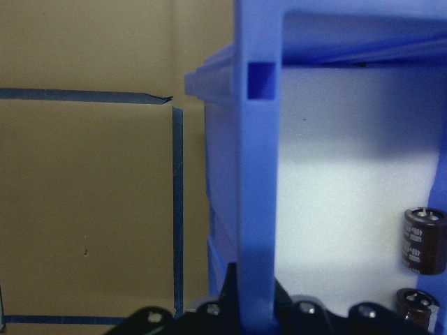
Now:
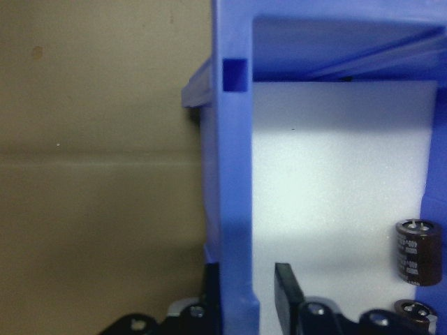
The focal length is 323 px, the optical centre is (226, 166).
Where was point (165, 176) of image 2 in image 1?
out of view
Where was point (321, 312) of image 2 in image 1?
on the gripper
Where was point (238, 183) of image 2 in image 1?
moved
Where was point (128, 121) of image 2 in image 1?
out of view
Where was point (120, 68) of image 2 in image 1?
out of view
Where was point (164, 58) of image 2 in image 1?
out of view
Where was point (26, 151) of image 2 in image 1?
out of view
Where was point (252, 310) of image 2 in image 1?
moved
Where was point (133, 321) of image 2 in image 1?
on the gripper
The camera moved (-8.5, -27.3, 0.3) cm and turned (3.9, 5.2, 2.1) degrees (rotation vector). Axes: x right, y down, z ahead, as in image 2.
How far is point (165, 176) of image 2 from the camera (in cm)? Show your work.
Same point in image 1: out of view, so can't triangulate
Depth ≈ 25.6 cm
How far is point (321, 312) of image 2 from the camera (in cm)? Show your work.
Same point in image 1: it moves with the camera, so can't triangulate
Depth ≈ 11.1 cm
